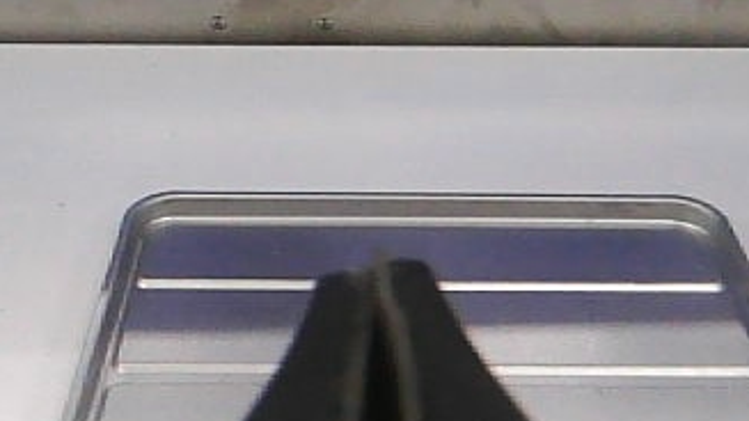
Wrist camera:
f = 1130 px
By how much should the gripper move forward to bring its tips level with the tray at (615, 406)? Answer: About 20.3cm along the axis.
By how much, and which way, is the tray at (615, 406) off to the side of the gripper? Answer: 7.9cm to the right to line up with the tray at (615, 406).
